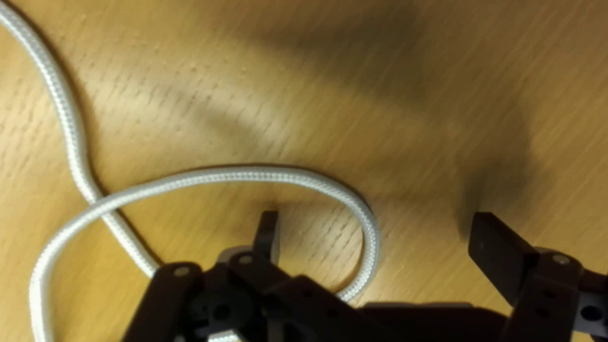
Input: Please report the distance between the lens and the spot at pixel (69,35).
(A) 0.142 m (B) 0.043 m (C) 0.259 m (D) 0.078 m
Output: A
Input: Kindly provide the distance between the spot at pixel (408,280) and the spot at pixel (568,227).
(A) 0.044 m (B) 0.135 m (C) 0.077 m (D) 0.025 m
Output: C
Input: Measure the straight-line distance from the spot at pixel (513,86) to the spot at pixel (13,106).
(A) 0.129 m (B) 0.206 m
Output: B
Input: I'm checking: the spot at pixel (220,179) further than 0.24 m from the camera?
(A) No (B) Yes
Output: A
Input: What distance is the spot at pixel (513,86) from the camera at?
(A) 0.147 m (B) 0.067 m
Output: A
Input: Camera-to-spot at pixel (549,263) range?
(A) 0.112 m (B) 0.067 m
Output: A
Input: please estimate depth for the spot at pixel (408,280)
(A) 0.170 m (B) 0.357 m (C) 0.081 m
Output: A
